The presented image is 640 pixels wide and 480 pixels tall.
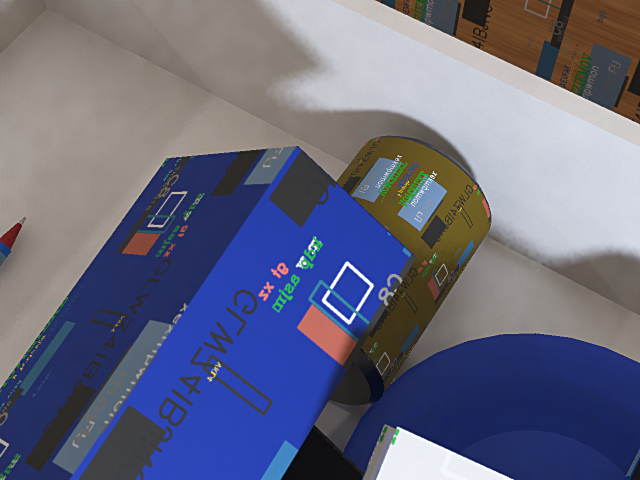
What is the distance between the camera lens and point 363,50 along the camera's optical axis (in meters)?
0.510

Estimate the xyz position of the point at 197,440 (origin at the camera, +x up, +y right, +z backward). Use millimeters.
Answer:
(-66, -40, -360)

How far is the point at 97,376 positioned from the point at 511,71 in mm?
223

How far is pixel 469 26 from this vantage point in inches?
36.91

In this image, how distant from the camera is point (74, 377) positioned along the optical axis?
0.387 m

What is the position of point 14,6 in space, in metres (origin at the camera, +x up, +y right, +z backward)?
(0.132, -0.172, -0.619)

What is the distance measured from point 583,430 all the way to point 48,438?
25.5 centimetres

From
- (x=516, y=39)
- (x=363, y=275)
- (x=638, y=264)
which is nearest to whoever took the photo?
(x=363, y=275)

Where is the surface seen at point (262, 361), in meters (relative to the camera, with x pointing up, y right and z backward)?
(-0.041, -0.019, -0.373)

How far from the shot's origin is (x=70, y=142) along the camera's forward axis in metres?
0.597

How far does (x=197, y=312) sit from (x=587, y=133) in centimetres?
20.0

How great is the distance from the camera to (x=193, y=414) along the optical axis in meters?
0.359

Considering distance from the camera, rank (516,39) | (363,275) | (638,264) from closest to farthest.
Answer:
1. (363,275)
2. (638,264)
3. (516,39)

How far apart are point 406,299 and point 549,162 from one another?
3.61 inches

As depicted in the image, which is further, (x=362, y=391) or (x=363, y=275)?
(x=362, y=391)

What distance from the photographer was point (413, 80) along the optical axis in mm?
506

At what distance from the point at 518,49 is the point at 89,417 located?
0.657 metres

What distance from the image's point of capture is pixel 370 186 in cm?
49.6

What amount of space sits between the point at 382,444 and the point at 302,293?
59mm

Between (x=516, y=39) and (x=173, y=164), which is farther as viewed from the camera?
(x=516, y=39)

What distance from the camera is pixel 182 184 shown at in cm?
43.4

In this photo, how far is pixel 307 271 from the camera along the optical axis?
0.381 meters

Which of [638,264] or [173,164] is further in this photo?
[638,264]
